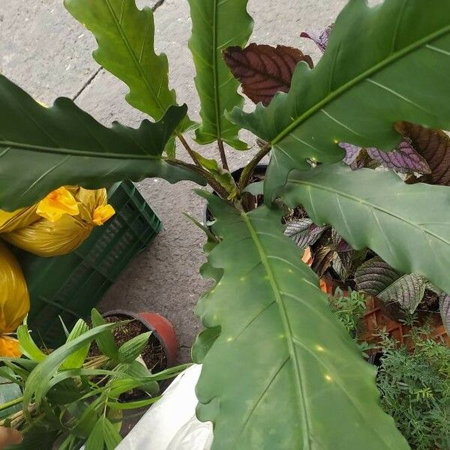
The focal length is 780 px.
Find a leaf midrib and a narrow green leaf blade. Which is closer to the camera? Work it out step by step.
Leaf midrib: pixel (286, 329), depth ~ 100.6 cm
Narrow green leaf blade: pixel (54, 364), depth ~ 129.3 cm
Compare the depths: 100.6 < 129.3
Answer: leaf midrib
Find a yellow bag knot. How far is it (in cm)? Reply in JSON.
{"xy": [58, 205], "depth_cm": 167.1}
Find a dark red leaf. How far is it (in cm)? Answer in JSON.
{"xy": [264, 69], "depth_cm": 134.3}
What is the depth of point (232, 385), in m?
0.963
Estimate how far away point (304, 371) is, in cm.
96.3
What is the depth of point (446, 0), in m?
0.945
